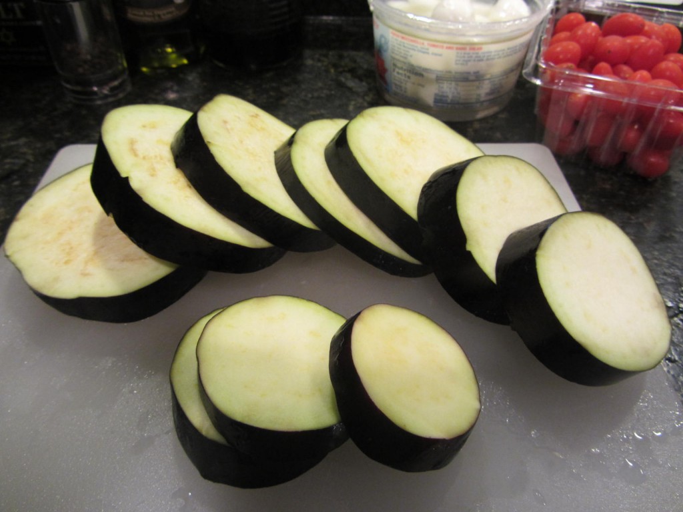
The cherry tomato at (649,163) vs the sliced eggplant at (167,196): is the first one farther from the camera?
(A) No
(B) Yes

(B)

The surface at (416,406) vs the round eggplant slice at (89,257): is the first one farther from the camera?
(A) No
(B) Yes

(A)

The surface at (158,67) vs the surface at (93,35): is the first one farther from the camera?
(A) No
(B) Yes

(B)

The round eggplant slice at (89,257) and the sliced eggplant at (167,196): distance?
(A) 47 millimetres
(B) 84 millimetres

(A)

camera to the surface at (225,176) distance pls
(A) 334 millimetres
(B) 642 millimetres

(A)

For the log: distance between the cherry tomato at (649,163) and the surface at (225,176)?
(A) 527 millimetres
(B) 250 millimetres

(B)

